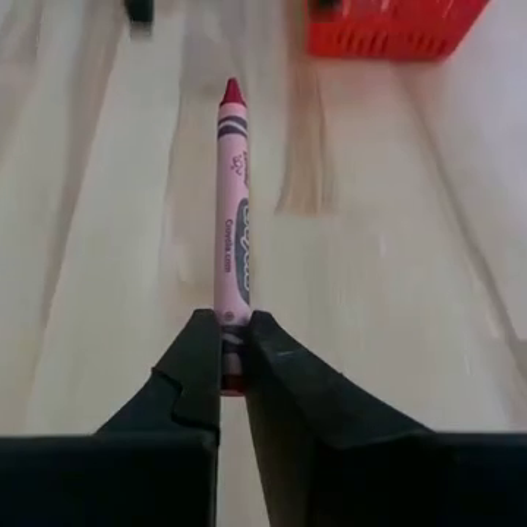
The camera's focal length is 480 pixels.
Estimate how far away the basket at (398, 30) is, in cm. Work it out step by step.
Physical span ~ 9.4 cm
Edges: (308, 30), (469, 30)
Apparent span = 469 - 308 = 161 px
Distance = focal length * physical span / apparent span = 480 * 9.4 / 161 = 28.0 cm
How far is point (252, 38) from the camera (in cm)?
32.5
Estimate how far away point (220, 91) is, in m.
0.290
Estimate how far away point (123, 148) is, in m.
0.260
